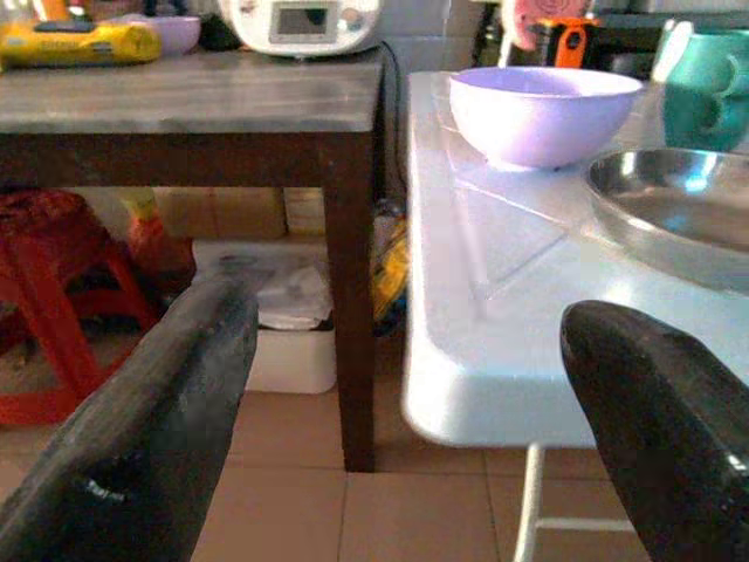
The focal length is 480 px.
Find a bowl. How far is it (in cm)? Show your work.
Location: (545, 111)
Edge pixels: (454, 118), (625, 118)
Size in the image = 625 - 454 = 171 px
Actual size ~ 12.2 cm
Distance from the camera = focal length * actual size / size in the image = 480 * 12.2 / 171 = 34.2 cm
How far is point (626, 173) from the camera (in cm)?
30.7
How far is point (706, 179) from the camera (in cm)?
30.6
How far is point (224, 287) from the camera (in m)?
0.091
